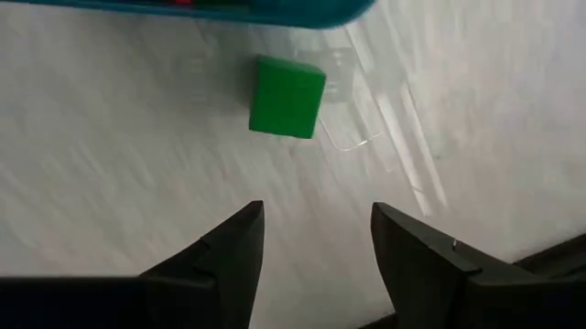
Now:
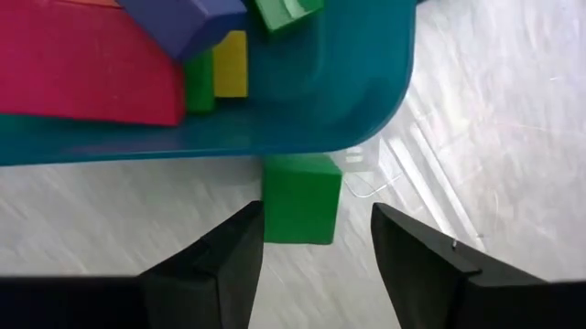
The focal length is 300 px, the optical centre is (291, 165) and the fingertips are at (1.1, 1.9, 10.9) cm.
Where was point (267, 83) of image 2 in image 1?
out of view
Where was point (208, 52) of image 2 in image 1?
out of view
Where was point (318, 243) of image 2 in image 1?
[299, 136]
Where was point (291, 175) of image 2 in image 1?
[282, 72]
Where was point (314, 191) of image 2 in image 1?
[301, 87]
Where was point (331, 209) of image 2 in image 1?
[314, 109]
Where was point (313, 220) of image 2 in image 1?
[297, 117]
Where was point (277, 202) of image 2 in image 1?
[265, 94]
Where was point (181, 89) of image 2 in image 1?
out of view
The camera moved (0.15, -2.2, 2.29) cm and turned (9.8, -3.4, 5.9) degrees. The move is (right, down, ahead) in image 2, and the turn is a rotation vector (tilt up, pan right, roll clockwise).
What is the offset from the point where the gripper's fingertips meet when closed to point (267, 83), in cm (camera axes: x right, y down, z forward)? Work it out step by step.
Same point in image 1: out of view, so can't triangulate
Estimated depth ≈ 13.0 cm
Right of the camera = (x - centre x) · depth / focal length = (267 - 291) · 13.0 / 300 = -1.0 cm
Down from the camera = (y - centre y) · depth / focal length = (83 - 165) · 13.0 / 300 = -3.6 cm
From the fingertips = (right, down, depth) - fingertips = (-1.0, -3.6, 13.0) - (1.1, 1.9, 10.9) = (-2.1, -5.5, 2.1) cm
Between the fingers? no
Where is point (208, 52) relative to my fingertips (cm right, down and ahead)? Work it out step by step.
Same point in image 1: out of view, so can't triangulate
Estimated depth ≈ 9.7 cm
Right of the camera = (x - centre x) · depth / focal length = (208 - 291) · 9.7 / 300 = -2.7 cm
Down from the camera = (y - centre y) · depth / focal length = (52 - 165) · 9.7 / 300 = -3.7 cm
From the fingertips = (right, down, depth) - fingertips = (-2.7, -3.7, 9.7) - (1.1, 1.9, 10.9) = (-3.8, -5.6, -1.2) cm
Between the fingers? no
